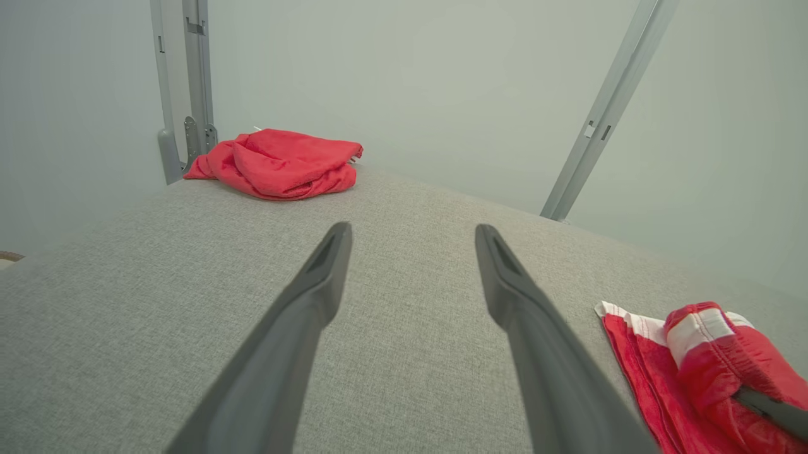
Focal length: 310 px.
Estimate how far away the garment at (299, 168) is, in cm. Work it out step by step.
Physical size ≈ 18.7 cm
Edge pixels: (208, 153), (355, 178)
Size in pixels = sqrt((355 - 208)^2 + (178 - 153)^2) = 149 px
Depth = focal length * physical size / size in pixels = 310 * 18.7 / 149 = 38.9 cm
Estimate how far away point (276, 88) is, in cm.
80.2
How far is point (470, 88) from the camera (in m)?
0.715
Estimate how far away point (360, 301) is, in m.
0.262
